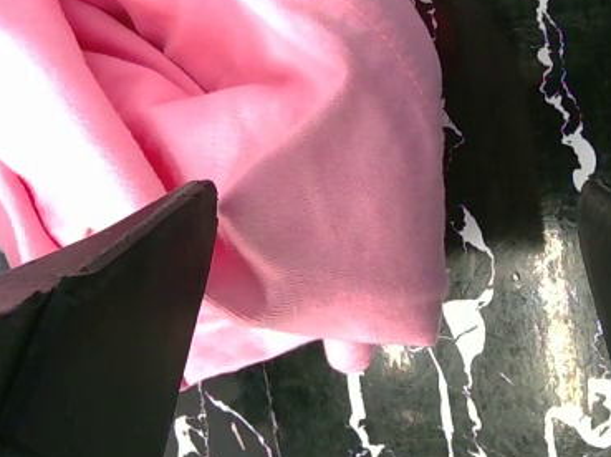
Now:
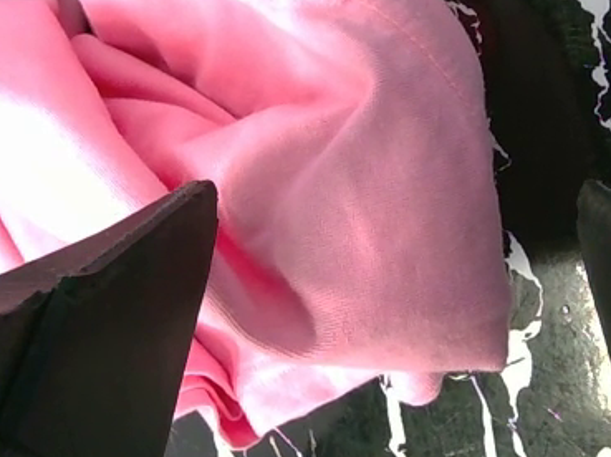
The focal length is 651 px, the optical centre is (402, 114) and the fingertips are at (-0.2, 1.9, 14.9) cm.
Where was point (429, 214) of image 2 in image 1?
[382, 200]
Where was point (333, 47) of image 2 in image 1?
[308, 37]
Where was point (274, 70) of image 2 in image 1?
[246, 50]
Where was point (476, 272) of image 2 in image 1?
[418, 256]
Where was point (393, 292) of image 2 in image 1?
[342, 267]
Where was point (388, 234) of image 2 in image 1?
[342, 214]
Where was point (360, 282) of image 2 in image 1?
[312, 256]
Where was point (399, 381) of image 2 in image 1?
[337, 350]
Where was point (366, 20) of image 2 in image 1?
[341, 16]
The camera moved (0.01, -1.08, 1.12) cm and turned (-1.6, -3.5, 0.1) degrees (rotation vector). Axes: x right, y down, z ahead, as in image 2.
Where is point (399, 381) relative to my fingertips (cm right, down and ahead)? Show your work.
In image 1: (337, 350)
Lens distortion: small
With the camera's turn undone = (337, 350) rotated by (1.6, 3.5, -0.1) degrees = (378, 329)
Parallax in y = 329 - 381 = -52 px
Pixels from centre = 329 - 114 = 215 px
Depth = (focal length * move down - pixels from centre * move ahead) / parallax = (651 * (-1.08) - 215 * 1.12) / (-52) = (-703.08 - 240.8) / (-52) = -943.88 / (-52) = 18.2 cm
Right of the camera = (x - centre x) * depth / focal length = (399 - 402) * 18.2 / 651 = -0.1 cm
Down from the camera = (y - centre y) * depth / focal length = (381 - 114) * 18.2 / 651 = 7.5 cm
Offset = (right, down, depth) - fingertips = (-0.1, 7.5, 18.2) - (-0.2, 1.9, 14.9) = (0.1, 5.6, 3.3) cm
Would closing now pinch that exact spot? no
